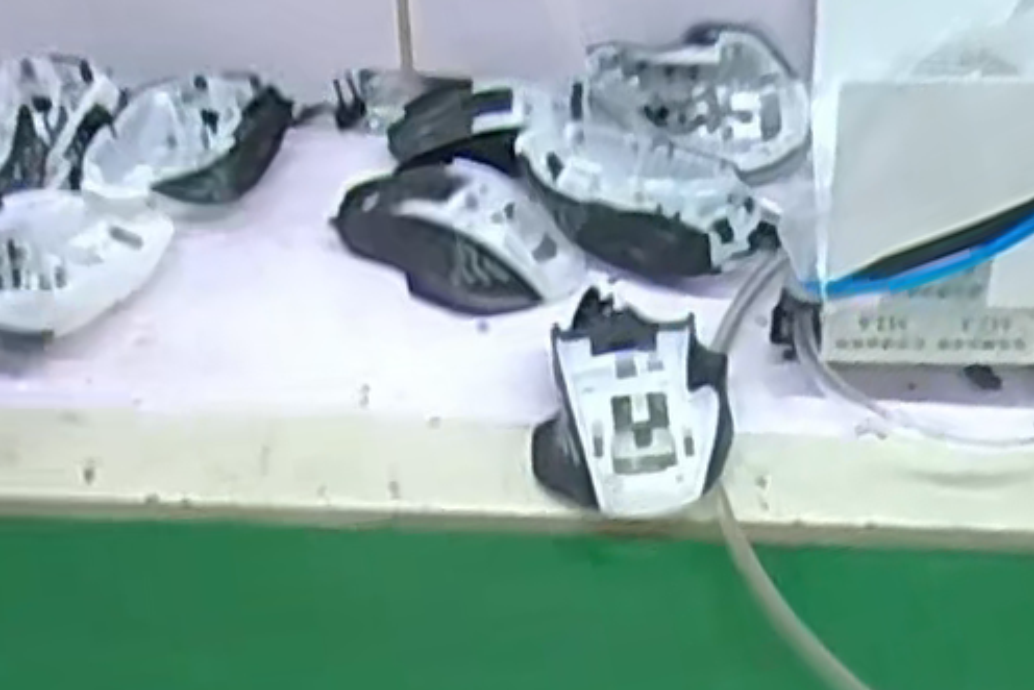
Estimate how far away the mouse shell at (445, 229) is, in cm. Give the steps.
Opposite edges: (376, 176), (560, 299)
Actual span ≈ 9.9 cm
Apparent span = √((560 − 376)² + (299 − 176)²) = 221 px
Focal length ≈ 1360 px
Depth = focal length × actual span ÷ apparent span = 1360 × 9.9 ÷ 221 = 60.9 cm
